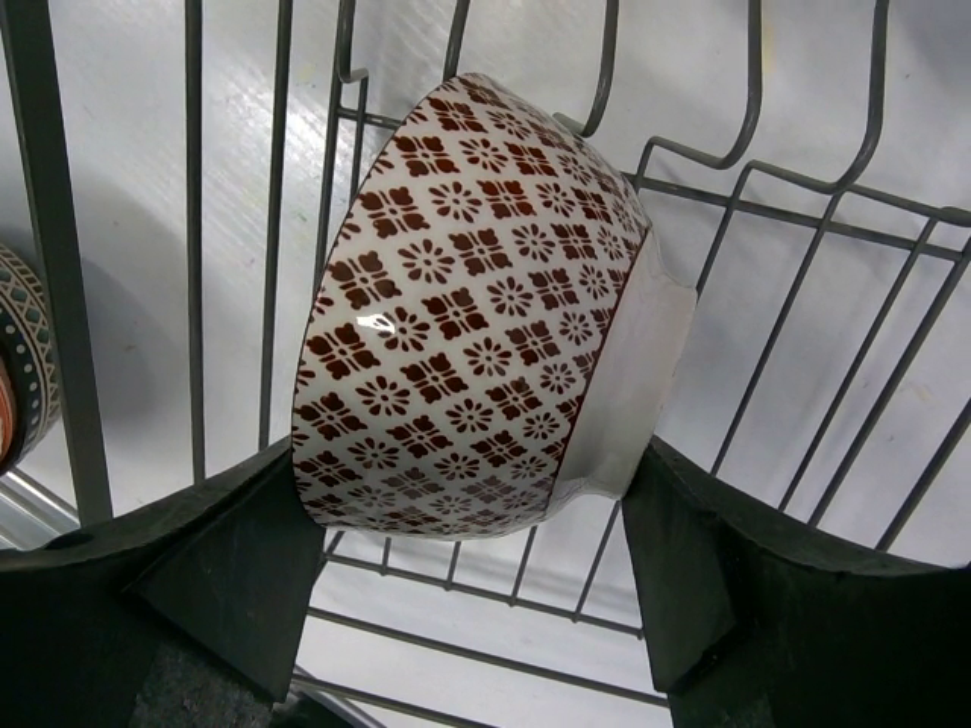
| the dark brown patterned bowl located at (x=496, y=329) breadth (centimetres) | 7 |
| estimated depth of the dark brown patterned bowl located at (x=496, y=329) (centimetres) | 10 |
